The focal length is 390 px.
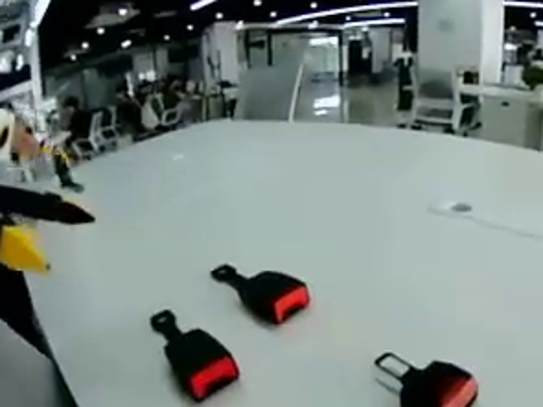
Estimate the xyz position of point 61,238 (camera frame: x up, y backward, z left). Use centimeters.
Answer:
(-5.1, -76.4, 46.7)

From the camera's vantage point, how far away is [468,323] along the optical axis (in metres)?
0.34

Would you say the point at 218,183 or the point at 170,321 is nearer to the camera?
the point at 170,321

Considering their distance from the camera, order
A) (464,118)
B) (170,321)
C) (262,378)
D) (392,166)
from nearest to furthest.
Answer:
1. (262,378)
2. (170,321)
3. (392,166)
4. (464,118)

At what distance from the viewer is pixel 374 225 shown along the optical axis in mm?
574

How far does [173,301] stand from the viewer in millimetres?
462

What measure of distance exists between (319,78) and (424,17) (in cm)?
198.7

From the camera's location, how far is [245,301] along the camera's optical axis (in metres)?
0.42

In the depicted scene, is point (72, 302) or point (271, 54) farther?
point (271, 54)

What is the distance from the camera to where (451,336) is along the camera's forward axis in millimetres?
323

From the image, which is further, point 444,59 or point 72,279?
point 444,59

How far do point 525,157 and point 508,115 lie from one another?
2.30 m

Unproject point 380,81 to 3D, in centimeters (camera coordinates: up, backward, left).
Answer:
(206.7, -608.0, -168.2)

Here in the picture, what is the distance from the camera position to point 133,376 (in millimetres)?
345

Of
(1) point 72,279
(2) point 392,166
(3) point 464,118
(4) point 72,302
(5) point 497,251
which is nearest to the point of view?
(5) point 497,251

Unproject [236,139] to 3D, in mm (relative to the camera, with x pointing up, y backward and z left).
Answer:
(239, -1433, 136)

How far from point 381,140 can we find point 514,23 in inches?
238.62

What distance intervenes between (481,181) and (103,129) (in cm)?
512.0

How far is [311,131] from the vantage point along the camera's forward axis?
1367 millimetres

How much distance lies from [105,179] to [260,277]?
37.85 inches

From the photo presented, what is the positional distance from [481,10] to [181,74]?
197.34 inches

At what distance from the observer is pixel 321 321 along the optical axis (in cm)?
38.0

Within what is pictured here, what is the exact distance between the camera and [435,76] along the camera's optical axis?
3118 millimetres
